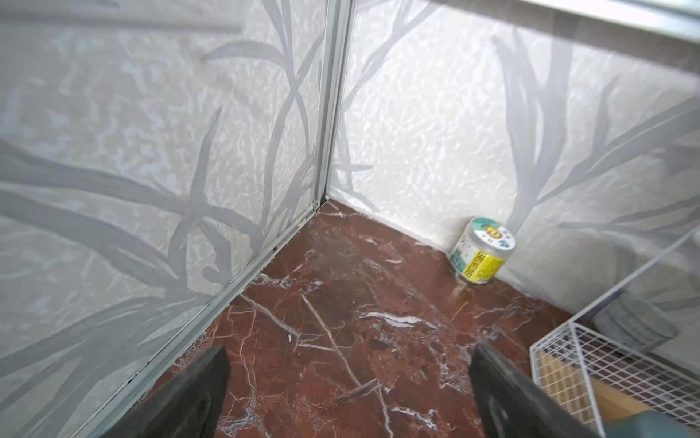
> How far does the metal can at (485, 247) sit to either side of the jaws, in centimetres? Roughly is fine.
23 centimetres right
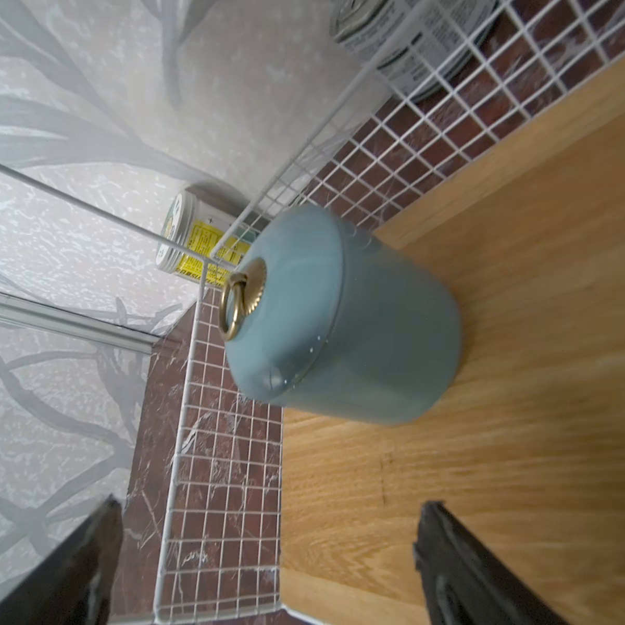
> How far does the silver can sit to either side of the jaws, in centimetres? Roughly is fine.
5 centimetres right
